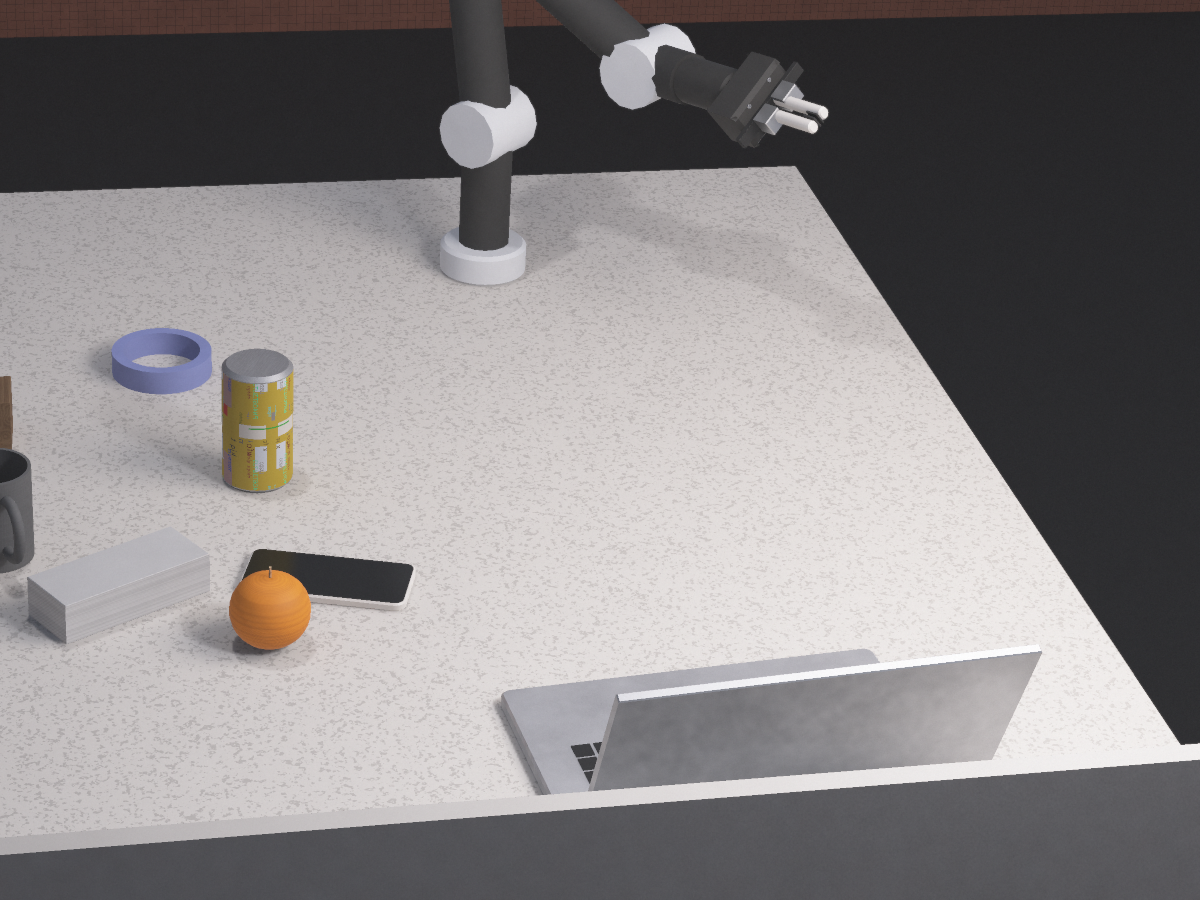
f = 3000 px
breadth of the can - 6 centimetres
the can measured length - 13 centimetres
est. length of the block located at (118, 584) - 16 centimetres
